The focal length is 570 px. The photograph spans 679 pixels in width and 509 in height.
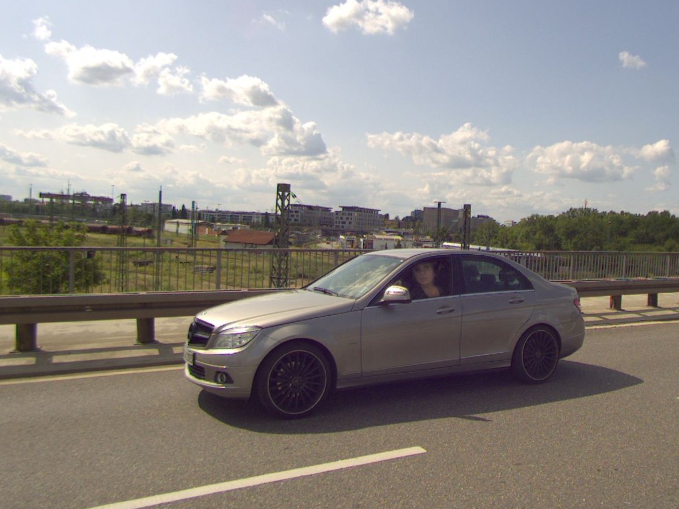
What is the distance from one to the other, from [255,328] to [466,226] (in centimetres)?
3229

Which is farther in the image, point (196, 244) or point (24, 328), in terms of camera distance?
point (196, 244)

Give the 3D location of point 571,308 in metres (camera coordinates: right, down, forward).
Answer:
(2.63, 0.59, 6.21)

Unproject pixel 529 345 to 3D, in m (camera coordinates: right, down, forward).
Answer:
(2.05, 0.95, 5.95)

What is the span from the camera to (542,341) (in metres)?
6.17

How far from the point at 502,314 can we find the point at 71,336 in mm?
5524

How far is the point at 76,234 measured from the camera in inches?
931

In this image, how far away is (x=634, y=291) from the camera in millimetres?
13849

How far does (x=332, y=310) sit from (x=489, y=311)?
171 cm

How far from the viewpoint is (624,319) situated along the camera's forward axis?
10.3 meters

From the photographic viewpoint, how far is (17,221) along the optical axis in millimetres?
21943

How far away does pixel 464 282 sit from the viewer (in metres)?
6.11

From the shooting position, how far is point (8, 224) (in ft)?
73.8

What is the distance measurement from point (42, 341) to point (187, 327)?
1.81 meters

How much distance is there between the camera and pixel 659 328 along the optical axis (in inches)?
378

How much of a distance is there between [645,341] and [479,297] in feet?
13.9

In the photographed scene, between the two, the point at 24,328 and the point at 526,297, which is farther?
the point at 24,328

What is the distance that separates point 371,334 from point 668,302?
10.1m

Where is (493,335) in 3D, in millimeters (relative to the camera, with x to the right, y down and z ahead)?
(1598, 804, 5763)

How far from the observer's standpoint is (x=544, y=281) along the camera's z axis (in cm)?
627

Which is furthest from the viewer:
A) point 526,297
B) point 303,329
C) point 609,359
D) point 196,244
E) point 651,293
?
point 651,293

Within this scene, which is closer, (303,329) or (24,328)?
(303,329)

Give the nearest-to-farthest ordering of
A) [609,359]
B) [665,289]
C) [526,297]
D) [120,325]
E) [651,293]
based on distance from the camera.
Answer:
1. [526,297]
2. [609,359]
3. [120,325]
4. [651,293]
5. [665,289]
